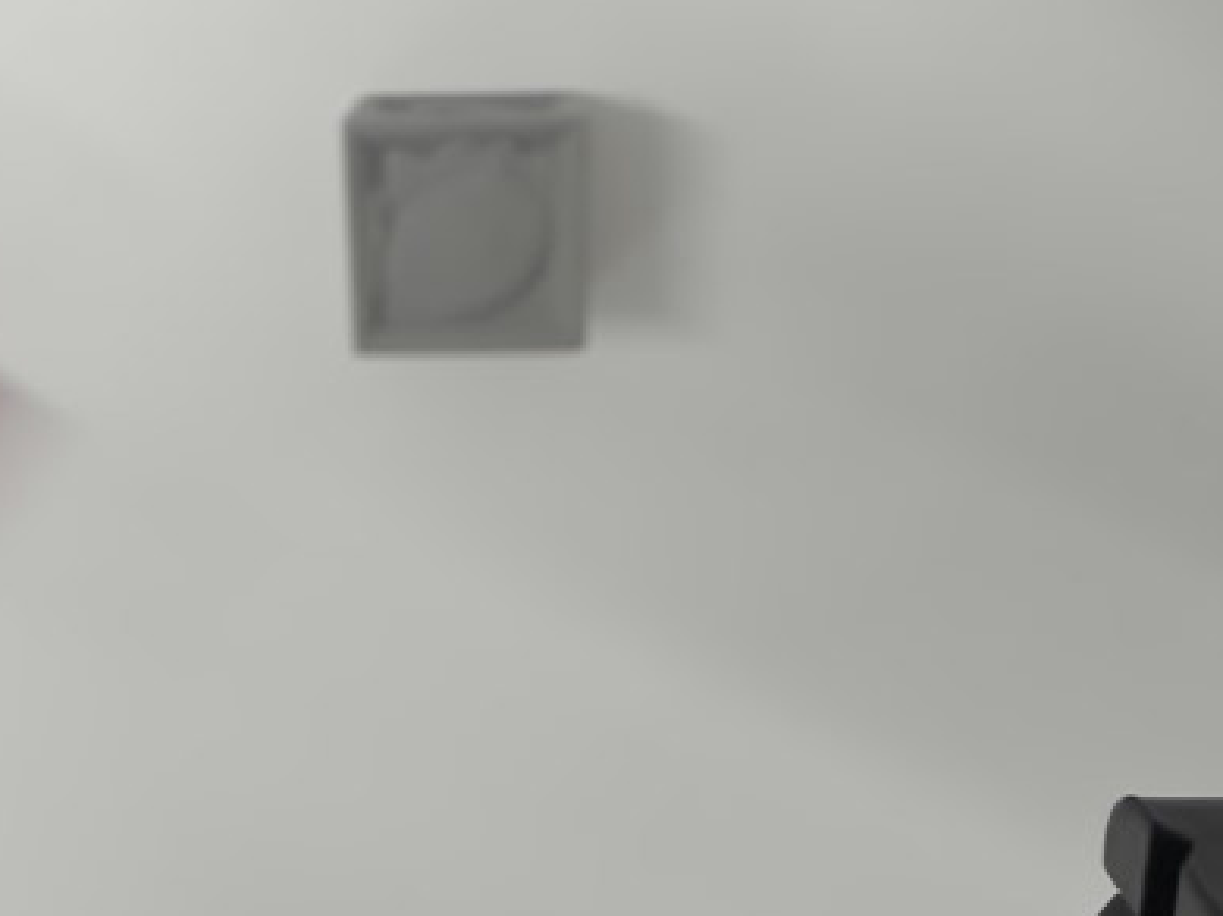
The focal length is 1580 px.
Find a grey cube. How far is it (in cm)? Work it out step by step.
Location: (462, 180)
Endpoints: (467, 98), (467, 349)
Span in the image = 349 - 98 = 251 px
True span ≈ 5.6 cm
Distance = focal length * true span / span in the image = 1580 * 5.6 / 251 = 35.3 cm
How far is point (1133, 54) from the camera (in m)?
0.397
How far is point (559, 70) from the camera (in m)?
0.397
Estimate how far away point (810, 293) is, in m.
0.413
